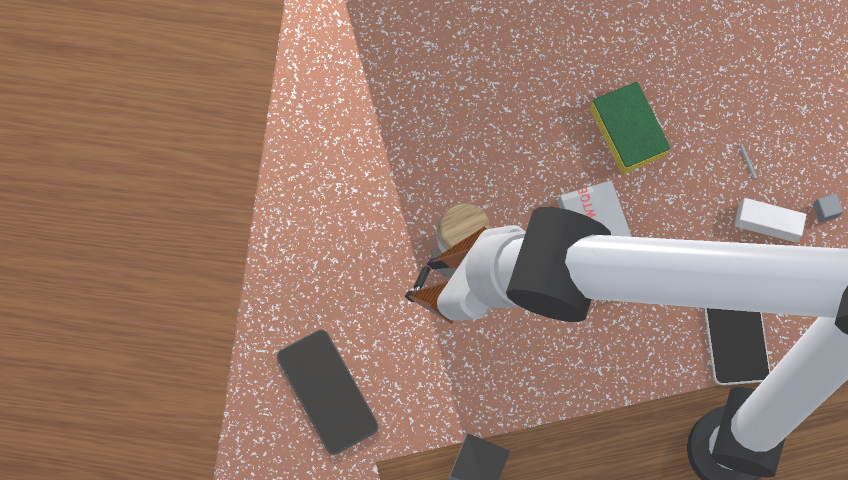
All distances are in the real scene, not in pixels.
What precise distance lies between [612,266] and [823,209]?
0.807 metres

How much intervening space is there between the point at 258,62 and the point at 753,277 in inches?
65.40

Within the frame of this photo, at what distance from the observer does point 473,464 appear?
7.452ft

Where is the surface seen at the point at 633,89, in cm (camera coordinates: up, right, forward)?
(19.8, 27.5, 243.8)

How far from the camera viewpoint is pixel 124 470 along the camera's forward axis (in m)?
2.944

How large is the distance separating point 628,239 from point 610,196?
0.701 m

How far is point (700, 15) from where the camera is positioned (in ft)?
8.238

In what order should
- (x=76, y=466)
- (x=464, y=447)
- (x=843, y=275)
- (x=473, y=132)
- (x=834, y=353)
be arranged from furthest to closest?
(x=76, y=466)
(x=473, y=132)
(x=464, y=447)
(x=834, y=353)
(x=843, y=275)

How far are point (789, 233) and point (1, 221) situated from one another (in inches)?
52.22

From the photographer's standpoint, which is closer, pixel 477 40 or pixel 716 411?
pixel 716 411

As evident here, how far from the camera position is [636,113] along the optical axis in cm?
243.0

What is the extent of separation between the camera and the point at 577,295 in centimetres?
172.5

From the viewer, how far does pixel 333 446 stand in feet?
7.602

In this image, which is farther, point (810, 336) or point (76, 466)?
point (76, 466)

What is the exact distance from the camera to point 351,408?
2331mm

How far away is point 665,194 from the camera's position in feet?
8.007

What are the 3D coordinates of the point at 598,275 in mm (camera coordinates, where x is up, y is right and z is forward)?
(-33, 160, 1705)

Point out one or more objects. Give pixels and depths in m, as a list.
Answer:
- block (770,220): 2.404 m
- cube (828,207): 2.422 m
